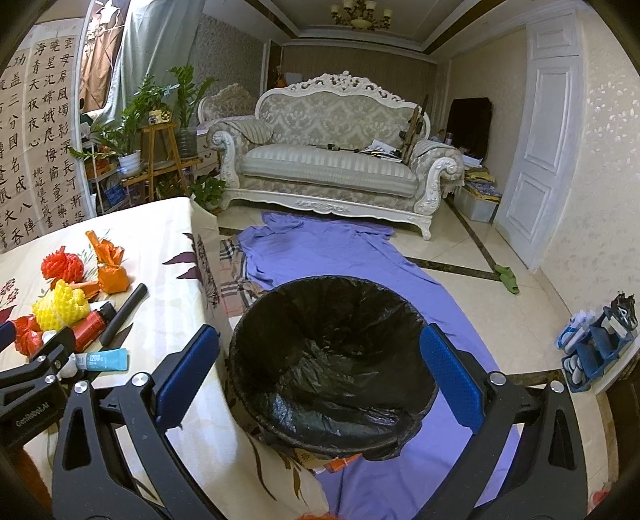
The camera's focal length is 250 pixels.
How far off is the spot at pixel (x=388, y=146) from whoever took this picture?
1.90 metres
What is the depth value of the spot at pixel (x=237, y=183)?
1.73 metres
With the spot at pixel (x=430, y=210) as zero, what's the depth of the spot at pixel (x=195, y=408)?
-1.48 metres
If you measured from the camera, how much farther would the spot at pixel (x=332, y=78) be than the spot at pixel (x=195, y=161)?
0.56 metres
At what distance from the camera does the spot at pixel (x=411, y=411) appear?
0.22 metres
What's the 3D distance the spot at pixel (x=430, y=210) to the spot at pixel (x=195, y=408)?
1.78 metres
